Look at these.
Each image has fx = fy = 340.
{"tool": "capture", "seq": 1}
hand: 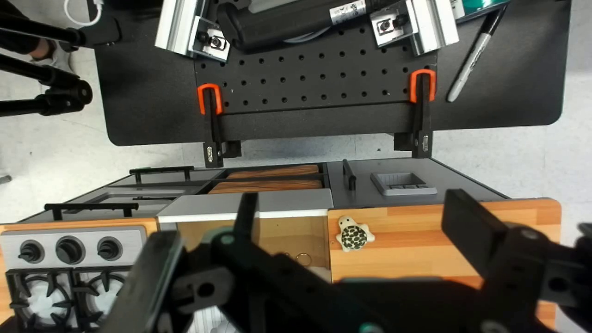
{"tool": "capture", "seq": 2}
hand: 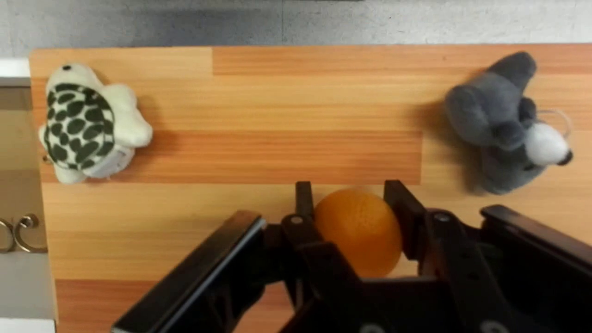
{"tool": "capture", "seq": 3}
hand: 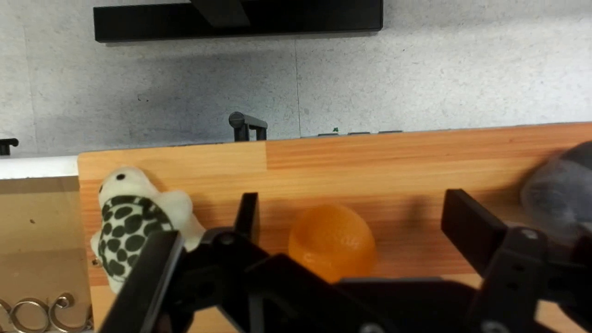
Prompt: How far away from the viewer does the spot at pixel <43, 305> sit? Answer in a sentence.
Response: The distance between the lens and the spot at pixel <43, 305> is 30.6 cm.

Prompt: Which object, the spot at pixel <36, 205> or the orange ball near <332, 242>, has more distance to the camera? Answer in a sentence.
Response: Measured from the camera, the farther of the spot at pixel <36, 205> and the orange ball near <332, 242> is the spot at pixel <36, 205>.

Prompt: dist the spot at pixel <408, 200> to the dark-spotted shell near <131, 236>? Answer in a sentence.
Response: The estimated distance from the dark-spotted shell near <131, 236> to the spot at pixel <408, 200> is 14.2 cm.

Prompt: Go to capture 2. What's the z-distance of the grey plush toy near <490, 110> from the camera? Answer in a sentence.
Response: From where the picture was taken, the grey plush toy near <490, 110> is about 15.0 cm away.

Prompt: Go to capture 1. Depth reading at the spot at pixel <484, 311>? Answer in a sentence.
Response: Seen from the camera, the spot at pixel <484, 311> lies at a depth of 7.3 cm.

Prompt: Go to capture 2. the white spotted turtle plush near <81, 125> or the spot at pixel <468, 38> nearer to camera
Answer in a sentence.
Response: In the depth comparison of the white spotted turtle plush near <81, 125> and the spot at pixel <468, 38>, the closer one is the white spotted turtle plush near <81, 125>.

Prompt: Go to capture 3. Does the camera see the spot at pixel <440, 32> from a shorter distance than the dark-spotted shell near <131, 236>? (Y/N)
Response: N

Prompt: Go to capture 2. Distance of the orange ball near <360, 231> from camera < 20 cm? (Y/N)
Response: Y

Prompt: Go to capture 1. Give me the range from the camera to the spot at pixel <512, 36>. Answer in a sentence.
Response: The image puts the spot at pixel <512, 36> at a depth of 42.7 cm.

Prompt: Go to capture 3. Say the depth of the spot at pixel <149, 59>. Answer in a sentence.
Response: The distance from the camera to the spot at pixel <149, 59> is 79.1 cm.

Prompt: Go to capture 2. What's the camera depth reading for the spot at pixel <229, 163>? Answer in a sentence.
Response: Measured from the camera, the spot at pixel <229, 163> is 19.9 cm away.

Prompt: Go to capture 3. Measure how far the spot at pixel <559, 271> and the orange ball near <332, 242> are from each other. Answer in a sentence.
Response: Between the spot at pixel <559, 271> and the orange ball near <332, 242>, the distance is 8.4 cm.

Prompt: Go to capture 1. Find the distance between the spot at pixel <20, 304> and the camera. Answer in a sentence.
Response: Measured from the camera, the spot at pixel <20, 304> is 70.7 cm away.

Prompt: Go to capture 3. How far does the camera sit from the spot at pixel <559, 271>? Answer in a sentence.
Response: The spot at pixel <559, 271> lies at roughly 11.2 cm from the camera.

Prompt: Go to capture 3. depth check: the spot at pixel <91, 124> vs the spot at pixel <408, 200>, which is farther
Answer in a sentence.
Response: Of the spot at pixel <91, 124> and the spot at pixel <408, 200>, the more remote from the camera is the spot at pixel <91, 124>.

